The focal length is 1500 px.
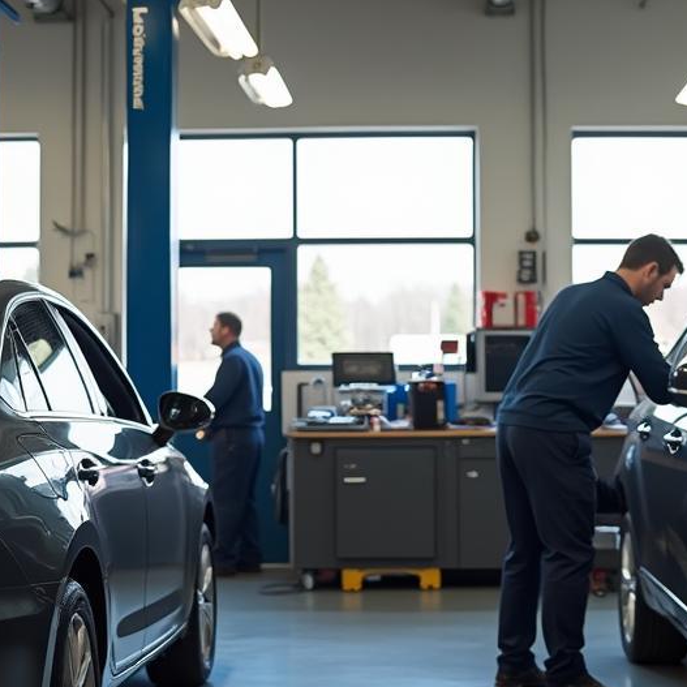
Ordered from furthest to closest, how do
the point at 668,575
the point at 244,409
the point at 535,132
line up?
the point at 535,132
the point at 244,409
the point at 668,575

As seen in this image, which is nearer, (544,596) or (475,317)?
(544,596)

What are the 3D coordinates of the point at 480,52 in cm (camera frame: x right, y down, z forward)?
(124, -261, 1365)

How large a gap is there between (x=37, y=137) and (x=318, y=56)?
273 cm

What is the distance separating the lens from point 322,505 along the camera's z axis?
32.2 ft

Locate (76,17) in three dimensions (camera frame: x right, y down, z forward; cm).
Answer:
(-245, -299, 1418)

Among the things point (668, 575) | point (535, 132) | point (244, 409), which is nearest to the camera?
point (668, 575)

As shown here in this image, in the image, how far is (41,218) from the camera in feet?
46.0

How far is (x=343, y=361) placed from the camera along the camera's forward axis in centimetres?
1103

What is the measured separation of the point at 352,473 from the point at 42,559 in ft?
21.6

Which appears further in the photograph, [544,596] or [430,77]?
[430,77]

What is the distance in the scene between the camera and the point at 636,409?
638 centimetres

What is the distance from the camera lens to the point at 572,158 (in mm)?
13659

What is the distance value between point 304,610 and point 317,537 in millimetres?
1206

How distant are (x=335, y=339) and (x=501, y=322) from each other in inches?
62.6

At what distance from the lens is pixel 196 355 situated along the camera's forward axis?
14.1 metres

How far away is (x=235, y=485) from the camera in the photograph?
1104 centimetres

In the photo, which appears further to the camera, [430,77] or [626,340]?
[430,77]

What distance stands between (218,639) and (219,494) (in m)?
3.59

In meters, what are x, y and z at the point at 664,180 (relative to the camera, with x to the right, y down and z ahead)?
(2.94, -1.49, 13.77)

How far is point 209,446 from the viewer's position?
11.9m

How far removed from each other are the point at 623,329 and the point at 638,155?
28.4ft

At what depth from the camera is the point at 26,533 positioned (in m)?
3.29
